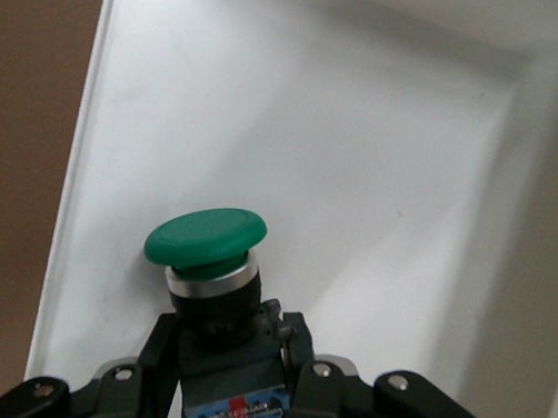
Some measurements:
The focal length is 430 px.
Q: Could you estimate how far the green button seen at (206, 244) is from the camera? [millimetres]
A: 125 millimetres
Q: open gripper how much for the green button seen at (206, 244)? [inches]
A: 1.4 inches
